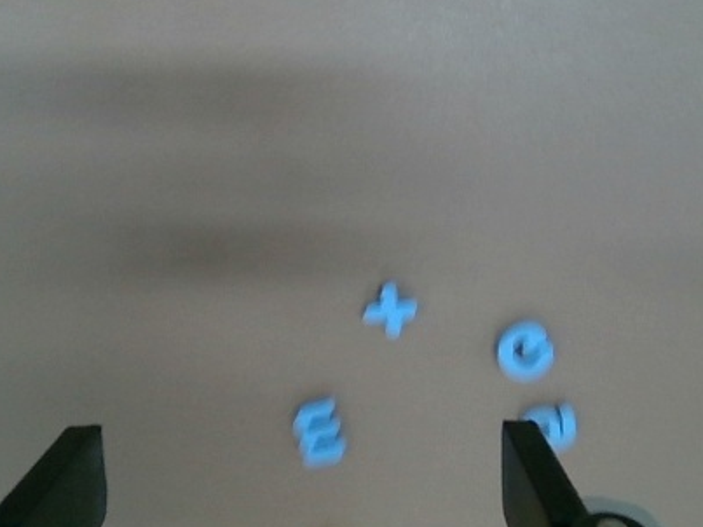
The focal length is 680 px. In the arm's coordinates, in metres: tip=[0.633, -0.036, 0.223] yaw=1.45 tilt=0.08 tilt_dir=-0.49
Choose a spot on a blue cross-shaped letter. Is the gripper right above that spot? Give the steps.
Blue cross-shaped letter: at (388, 313)
Spot straight below the gripper: (336, 217)
Gap right in the picture ≈ 0.030 m
Gap up in the picture ≈ -0.058 m
Picture right, in the arm's axes = (cos(yaw), sin(yaw)) = (cos(1.45), sin(1.45)) = (0.121, 0.993)
Picture up, in the arm's axes = (-sin(yaw), cos(yaw)) = (-0.993, 0.121)
Move = gap right × picture right + gap up × picture up = 0.030 × (0.121, 0.993) + (-0.058) × (-0.993, 0.121) = (0.061, 0.023) m
Goal = tip + move = (0.633, -0.036) + (0.061, 0.023) = (0.694, -0.013) m
Length of the move = √(0.061² + 0.023²) = 0.065 m
Lined up (within 0.02 m)? 0.065 ≥ 0.02, so no
